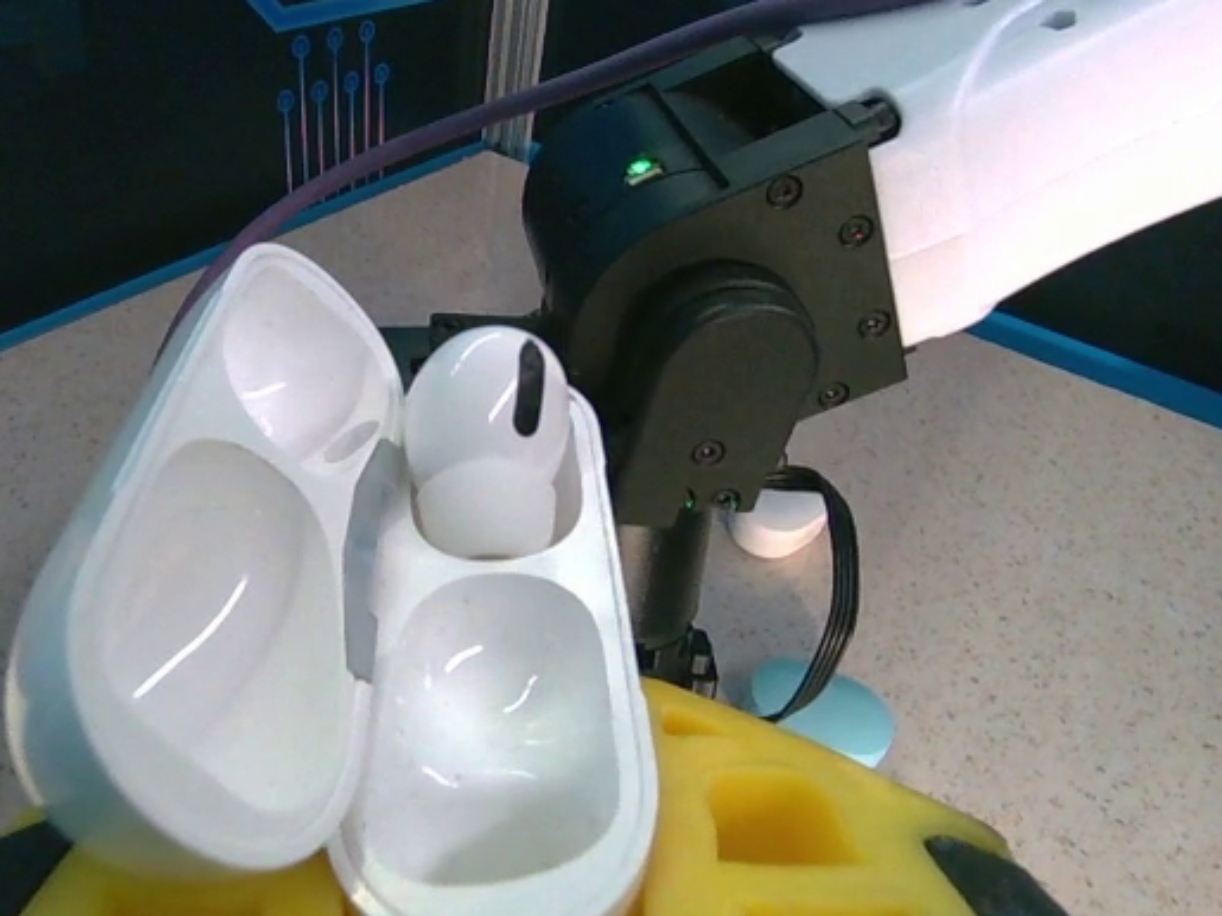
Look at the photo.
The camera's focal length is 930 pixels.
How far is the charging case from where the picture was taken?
Roughly 6.0cm
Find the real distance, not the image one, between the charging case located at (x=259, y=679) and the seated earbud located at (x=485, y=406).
Roughly 3.1cm
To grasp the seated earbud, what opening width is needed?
Roughly 1.4cm
